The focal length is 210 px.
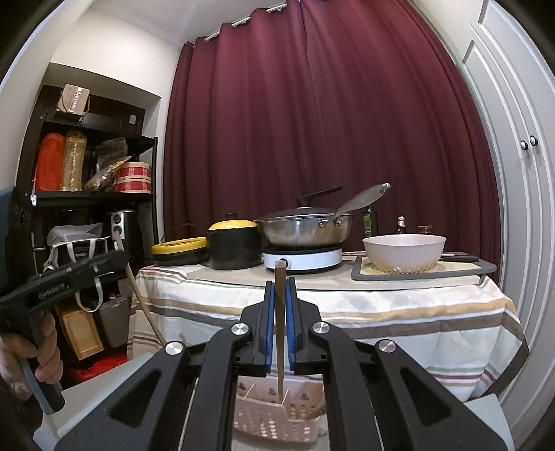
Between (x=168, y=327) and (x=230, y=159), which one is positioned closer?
(x=168, y=327)

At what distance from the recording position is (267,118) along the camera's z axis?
1.002 m

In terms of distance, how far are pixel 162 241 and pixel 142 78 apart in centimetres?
112.1

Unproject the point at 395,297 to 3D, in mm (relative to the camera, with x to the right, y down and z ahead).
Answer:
(254, 138, 399)

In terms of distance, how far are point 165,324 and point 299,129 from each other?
104.7 cm

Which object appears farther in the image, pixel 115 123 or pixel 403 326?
pixel 115 123

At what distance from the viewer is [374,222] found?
2.491ft

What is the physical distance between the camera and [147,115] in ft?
3.755

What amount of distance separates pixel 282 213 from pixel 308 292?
0.736ft

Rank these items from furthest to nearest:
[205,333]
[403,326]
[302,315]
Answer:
[205,333]
[403,326]
[302,315]

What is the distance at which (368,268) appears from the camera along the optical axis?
0.543m

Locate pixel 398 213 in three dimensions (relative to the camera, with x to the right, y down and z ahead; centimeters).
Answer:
(52.4, -9.0, 82.9)

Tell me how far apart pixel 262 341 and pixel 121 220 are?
112.5 centimetres

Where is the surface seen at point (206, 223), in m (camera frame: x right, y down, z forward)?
(-0.430, -0.063, 1.195)

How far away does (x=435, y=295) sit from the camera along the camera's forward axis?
0.352 m

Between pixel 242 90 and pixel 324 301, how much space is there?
48.33 inches

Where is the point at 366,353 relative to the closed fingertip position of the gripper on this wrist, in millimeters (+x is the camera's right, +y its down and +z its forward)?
(34, 11, -59)

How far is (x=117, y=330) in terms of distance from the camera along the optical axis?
0.715 m

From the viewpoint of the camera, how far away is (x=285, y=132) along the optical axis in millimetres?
980

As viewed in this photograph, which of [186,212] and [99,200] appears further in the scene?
[186,212]

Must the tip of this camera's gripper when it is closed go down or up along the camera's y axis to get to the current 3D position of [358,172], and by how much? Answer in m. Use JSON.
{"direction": "up", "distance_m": 0.315}

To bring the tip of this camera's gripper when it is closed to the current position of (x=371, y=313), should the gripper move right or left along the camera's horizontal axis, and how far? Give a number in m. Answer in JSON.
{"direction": "right", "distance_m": 0.189}

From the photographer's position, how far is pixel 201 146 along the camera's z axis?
115.3 centimetres

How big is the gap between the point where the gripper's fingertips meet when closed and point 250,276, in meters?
0.535

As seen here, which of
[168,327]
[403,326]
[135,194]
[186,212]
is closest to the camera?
[403,326]

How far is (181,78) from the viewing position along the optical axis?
3.619 feet

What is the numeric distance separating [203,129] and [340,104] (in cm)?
82.1
